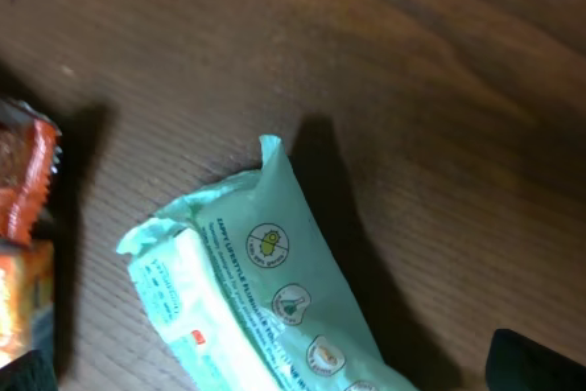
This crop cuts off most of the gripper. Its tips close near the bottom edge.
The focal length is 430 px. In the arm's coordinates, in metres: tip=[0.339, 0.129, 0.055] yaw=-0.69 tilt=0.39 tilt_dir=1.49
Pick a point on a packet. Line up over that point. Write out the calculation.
Packet: pixel (254, 311)
Spot straight below the gripper: (283, 330)
Offset right in the picture ≈ -0.009 m
Offset up in the picture ≈ 0.005 m
Picture right, in the arm's axes = (cos(yaw), sin(yaw)) = (cos(-0.69), sin(-0.69)) = (0.771, -0.637)
Picture up, in the arm's axes = (-sin(yaw), cos(yaw)) = (0.637, 0.771)
Move = offset right × picture right + offset up × picture up = -0.009 × (0.771, -0.637) + 0.005 × (0.637, 0.771) = (-0.004, 0.010) m
New position = tip + move = (0.339, 0.129) + (-0.004, 0.010) = (0.335, 0.139) m
Distance to move = √((-0.004)² + 0.010²) = 0.011 m
Lined up already (within 0.02 m)? 0.011 < 0.02, so yes
